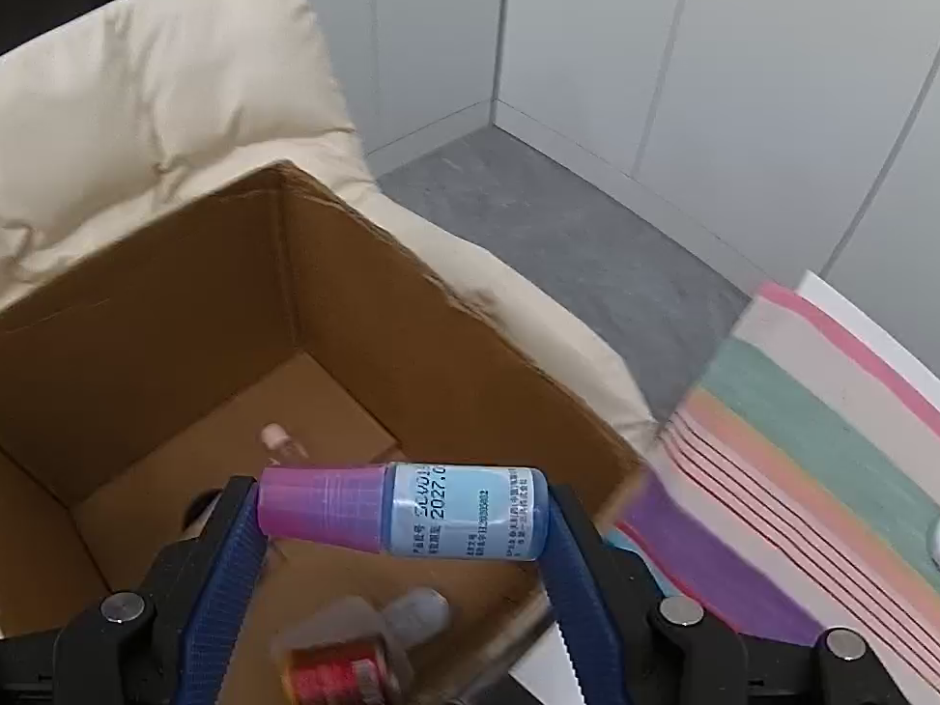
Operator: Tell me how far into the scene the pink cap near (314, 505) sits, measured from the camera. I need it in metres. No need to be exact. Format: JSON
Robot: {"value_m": 0.11}
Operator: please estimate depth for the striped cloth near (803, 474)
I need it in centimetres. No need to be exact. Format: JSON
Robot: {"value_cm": 42}
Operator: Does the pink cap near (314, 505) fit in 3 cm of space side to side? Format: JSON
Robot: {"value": true}
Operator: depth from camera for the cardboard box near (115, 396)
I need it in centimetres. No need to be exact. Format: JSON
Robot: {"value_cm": 41}
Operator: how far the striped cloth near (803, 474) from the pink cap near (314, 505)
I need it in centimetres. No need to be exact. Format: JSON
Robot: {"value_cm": 48}
